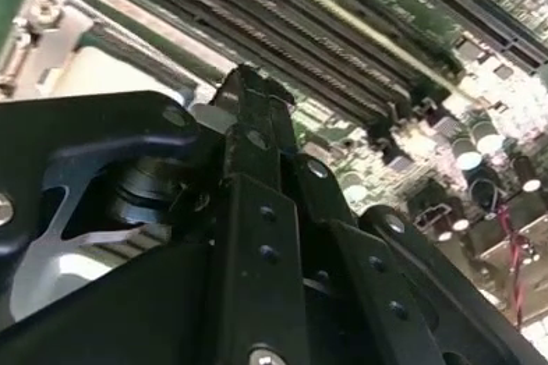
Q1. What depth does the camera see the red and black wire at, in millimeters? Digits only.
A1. 204

